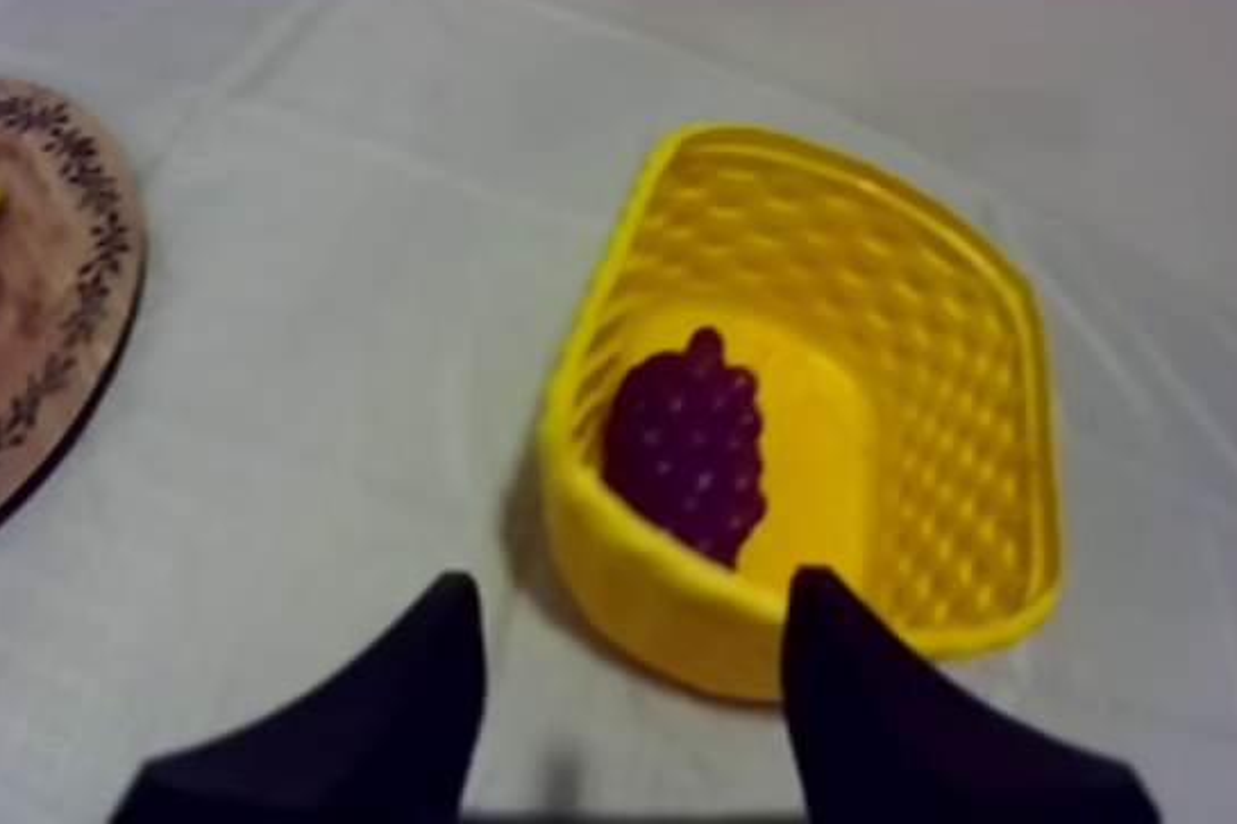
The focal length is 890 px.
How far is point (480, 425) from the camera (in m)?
0.352
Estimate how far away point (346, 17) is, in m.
0.472
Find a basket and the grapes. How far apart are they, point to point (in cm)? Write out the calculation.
Basket: pixel (952, 425), depth ≈ 37.0 cm
Grapes: pixel (688, 443), depth ≈ 31.3 cm
Offset in the image plane ≈ 11.6 cm
Depth offset = 37.0 - 31.3 = 5.7 cm
Distance = sqrt(offset in the image plane^2 + depth offset^2) = sqrt(11.6^2 + 5.7^2) = 12.9 cm
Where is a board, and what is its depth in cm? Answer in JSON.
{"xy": [21, 357], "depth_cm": 28.9}
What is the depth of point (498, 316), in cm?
38.4
